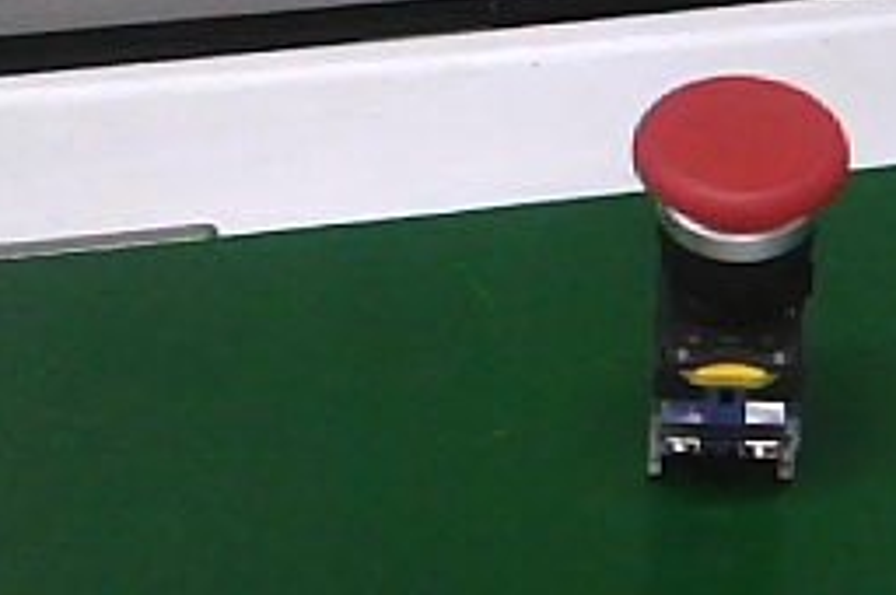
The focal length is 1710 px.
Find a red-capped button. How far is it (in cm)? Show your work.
Pixel: (740, 155)
Endpoints: (635, 154), (848, 154)
Apparent span = 848 - 635 = 213 px
True span ≈ 3.8 cm
Distance from the camera = focal length · true span / apparent span = 1710 · 3.8 / 213 = 30.5 cm
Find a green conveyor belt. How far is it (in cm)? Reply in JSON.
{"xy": [229, 523], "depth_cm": 34.1}
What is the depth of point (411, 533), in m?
0.339
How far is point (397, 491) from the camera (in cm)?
34.7
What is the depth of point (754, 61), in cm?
55.3
